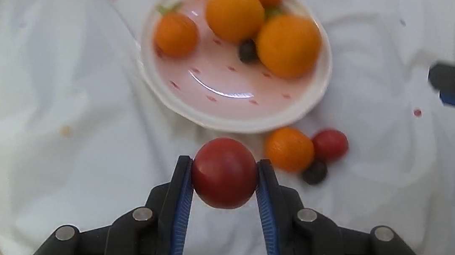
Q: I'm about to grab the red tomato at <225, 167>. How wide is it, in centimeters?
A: Around 2.8cm across.
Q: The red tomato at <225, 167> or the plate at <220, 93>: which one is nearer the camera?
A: The red tomato.
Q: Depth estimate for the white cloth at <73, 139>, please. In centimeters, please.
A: Estimated at 20.3cm.
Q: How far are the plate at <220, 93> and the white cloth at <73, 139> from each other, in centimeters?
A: ~14.6cm
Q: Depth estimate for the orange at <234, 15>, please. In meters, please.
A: About 0.239m from the camera.
